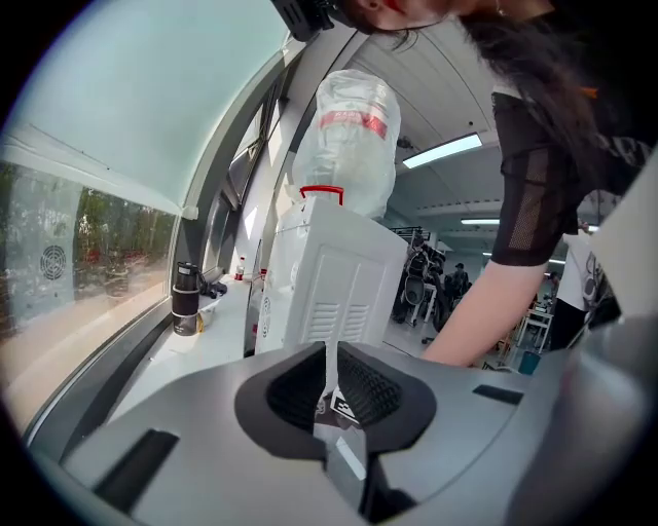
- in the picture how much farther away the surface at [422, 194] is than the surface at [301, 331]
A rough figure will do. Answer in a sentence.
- The front-to-back separation from the surface at [301, 331] back to the surface at [422, 194] is 305 cm.
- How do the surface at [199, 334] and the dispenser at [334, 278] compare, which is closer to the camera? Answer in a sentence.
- Between the surface at [199, 334] and the dispenser at [334, 278], the one that comes first in depth is the dispenser at [334, 278].
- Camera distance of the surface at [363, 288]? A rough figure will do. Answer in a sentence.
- The surface at [363, 288] sits 31 cm from the camera.
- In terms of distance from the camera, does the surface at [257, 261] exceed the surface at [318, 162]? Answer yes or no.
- Yes.
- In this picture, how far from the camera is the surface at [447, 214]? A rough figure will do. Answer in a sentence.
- The surface at [447, 214] appears at a camera distance of 340 cm.
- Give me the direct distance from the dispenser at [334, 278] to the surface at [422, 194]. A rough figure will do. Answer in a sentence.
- The Euclidean distance from the dispenser at [334, 278] to the surface at [422, 194] measures 413 cm.
